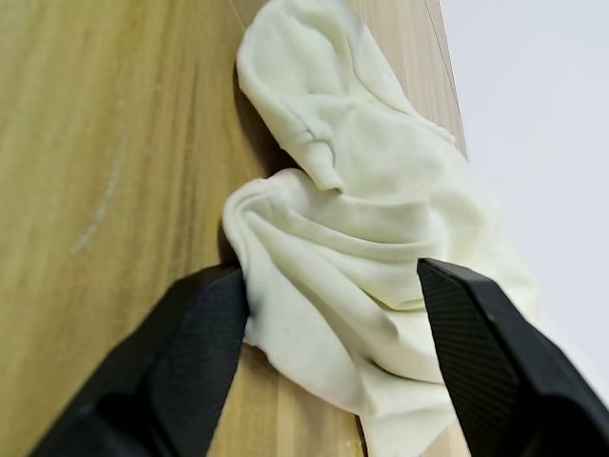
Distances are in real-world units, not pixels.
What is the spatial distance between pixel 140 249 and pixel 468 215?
0.16m

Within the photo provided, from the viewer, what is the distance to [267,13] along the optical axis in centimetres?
13.1

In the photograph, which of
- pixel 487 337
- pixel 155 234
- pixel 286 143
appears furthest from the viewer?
pixel 286 143

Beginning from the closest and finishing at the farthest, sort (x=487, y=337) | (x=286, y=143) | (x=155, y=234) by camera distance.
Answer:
(x=487, y=337)
(x=155, y=234)
(x=286, y=143)

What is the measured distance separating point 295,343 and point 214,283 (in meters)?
0.04

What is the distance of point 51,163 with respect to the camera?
0.07 metres

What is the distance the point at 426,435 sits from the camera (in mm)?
144

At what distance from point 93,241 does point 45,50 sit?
0.05m

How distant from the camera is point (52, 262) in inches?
2.79

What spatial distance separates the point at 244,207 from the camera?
9.9cm

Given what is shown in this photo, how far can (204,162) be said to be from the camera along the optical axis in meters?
0.10

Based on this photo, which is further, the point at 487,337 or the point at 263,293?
the point at 263,293

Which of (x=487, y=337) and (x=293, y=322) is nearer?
(x=487, y=337)

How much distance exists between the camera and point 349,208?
12.3 cm

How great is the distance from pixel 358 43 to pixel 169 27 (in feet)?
0.31

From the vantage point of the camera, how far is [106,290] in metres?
0.07

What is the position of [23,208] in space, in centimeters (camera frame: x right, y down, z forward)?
(-6.9, -0.9, 6.9)

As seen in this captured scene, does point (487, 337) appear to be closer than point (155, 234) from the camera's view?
Yes

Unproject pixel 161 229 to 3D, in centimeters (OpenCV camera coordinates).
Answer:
(-4.3, -0.4, 8.5)

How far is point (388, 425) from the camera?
134mm

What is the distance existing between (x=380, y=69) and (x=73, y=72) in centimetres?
13.8

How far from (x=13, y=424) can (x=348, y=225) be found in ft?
0.38

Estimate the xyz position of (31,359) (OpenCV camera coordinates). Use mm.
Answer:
(-66, 27, 68)
